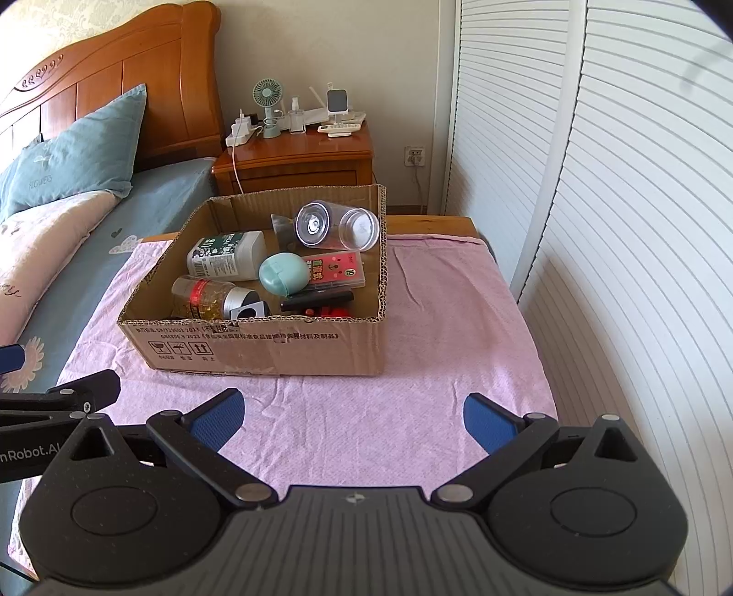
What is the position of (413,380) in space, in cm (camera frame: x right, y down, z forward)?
(5.2, 5.9, 30.1)

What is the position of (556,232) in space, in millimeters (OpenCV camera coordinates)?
(358, -148, 521)

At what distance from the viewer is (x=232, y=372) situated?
1.007 feet

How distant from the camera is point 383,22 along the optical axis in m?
0.865

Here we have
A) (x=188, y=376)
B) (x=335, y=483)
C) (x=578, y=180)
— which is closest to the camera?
(x=335, y=483)

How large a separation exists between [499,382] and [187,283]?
1.050 ft

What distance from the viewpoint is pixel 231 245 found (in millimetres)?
358

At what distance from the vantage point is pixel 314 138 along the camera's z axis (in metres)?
0.963

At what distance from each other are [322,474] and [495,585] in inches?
9.26

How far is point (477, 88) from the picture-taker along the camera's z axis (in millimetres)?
824

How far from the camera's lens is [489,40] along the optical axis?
0.649 metres

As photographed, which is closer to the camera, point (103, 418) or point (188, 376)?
point (103, 418)

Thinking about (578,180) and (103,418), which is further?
(578,180)

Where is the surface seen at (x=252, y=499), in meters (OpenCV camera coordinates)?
(-0.019, 0.033, 0.053)

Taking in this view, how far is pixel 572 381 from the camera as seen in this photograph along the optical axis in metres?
0.494

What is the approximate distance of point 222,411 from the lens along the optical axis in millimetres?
110

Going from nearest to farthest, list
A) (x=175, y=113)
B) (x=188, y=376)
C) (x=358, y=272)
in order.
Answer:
(x=188, y=376), (x=358, y=272), (x=175, y=113)

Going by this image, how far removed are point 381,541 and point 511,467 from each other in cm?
3.4

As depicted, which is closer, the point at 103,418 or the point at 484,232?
the point at 103,418

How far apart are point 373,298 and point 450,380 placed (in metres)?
0.113

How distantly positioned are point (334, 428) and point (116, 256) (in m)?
0.671

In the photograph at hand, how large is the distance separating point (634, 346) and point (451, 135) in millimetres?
1098

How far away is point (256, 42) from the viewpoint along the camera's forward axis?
2.891ft
